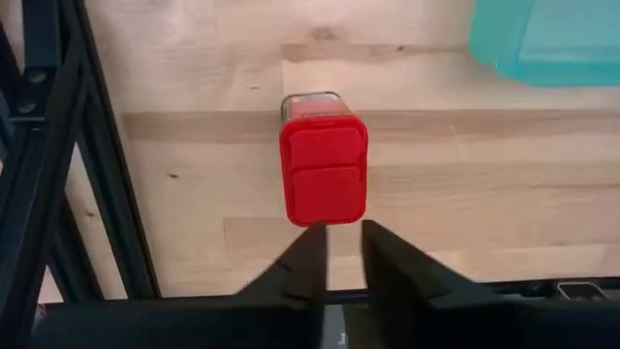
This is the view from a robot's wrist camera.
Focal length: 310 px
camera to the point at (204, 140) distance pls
10.1 in

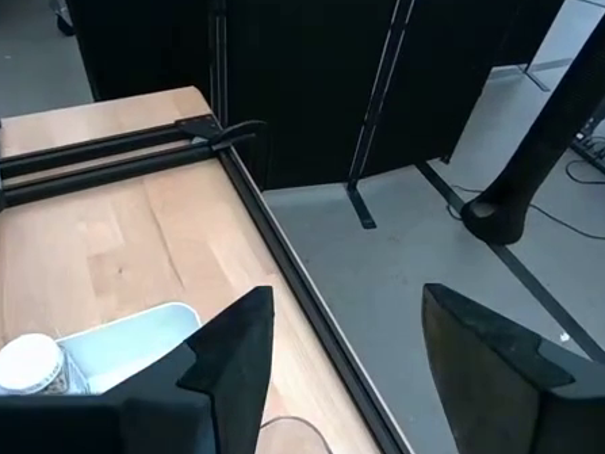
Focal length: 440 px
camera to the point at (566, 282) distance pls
67.3 in

